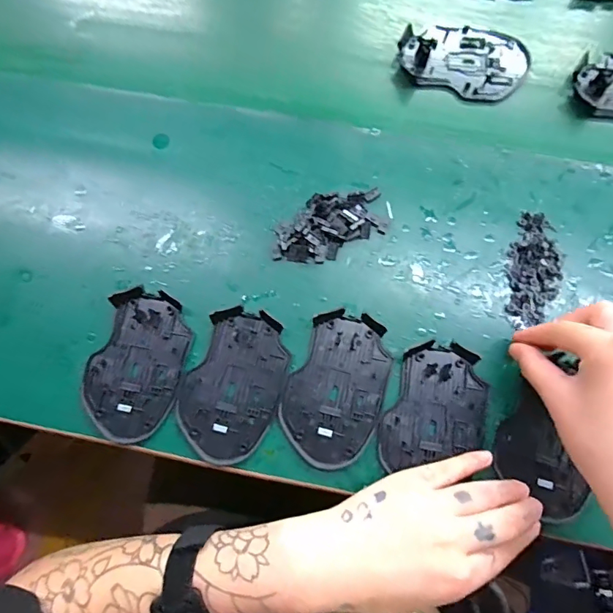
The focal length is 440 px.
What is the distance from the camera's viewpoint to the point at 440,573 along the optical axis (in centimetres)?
26.4

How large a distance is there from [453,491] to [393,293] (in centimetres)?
14.9

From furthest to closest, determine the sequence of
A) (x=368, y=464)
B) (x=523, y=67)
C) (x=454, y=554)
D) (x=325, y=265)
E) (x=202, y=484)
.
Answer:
(x=202, y=484) → (x=523, y=67) → (x=325, y=265) → (x=368, y=464) → (x=454, y=554)

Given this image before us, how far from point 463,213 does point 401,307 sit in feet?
0.316

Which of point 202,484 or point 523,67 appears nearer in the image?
point 523,67

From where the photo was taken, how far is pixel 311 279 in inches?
14.32

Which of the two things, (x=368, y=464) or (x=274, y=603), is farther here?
(x=368, y=464)

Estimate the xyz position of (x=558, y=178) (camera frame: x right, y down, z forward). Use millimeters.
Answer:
(211, -108, 382)

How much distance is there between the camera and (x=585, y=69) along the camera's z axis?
1.341 ft

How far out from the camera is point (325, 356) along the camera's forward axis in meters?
0.348

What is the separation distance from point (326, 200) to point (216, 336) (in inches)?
5.64

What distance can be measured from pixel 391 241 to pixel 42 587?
35.4cm

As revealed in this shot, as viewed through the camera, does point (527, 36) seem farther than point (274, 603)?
Yes

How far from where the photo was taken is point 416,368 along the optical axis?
0.347m

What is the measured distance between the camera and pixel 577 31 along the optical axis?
42.3cm

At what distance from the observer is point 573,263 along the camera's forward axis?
366 mm

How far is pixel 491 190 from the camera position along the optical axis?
378 mm

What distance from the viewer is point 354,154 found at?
0.387 meters

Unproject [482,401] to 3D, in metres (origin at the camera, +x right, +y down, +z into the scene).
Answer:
(0.132, 0.071, 0.341)

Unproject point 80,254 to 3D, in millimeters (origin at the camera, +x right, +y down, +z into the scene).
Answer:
(-190, -43, 365)

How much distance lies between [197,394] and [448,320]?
205mm

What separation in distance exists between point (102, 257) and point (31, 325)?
77 millimetres

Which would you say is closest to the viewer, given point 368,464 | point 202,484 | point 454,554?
point 454,554
